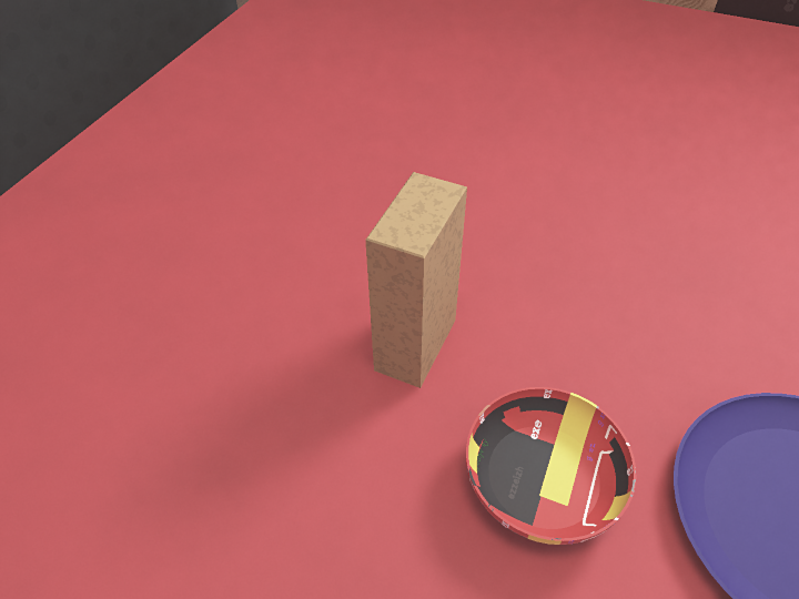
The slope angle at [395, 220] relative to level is 0 deg.
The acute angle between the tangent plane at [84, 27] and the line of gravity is 0 deg.
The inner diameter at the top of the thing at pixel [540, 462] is 0.082 metres.
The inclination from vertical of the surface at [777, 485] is 90 deg.
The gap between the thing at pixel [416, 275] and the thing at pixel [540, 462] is 0.044 metres.
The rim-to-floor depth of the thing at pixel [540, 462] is 0.019 metres.
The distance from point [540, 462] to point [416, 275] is 0.123 metres.
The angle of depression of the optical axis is 49 deg.
